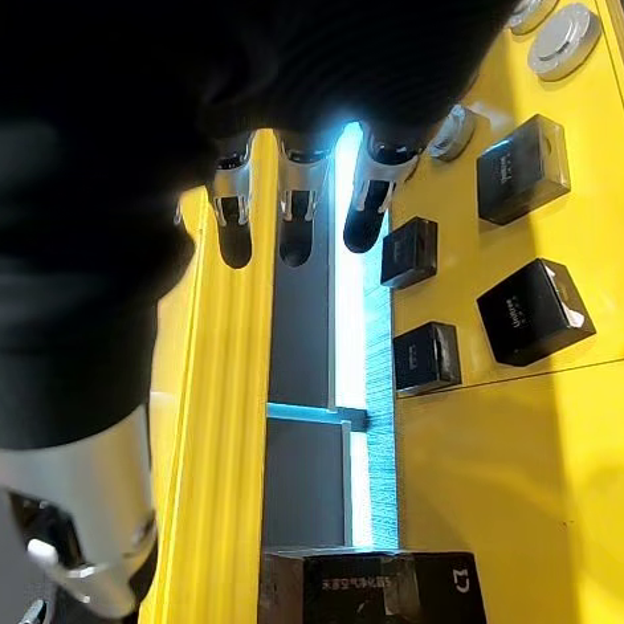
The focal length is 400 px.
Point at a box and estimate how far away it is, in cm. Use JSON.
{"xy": [535, 314], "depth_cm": 50.4}
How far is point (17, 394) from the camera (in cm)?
7.1
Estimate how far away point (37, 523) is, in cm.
10.2
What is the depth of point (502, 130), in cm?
63.5
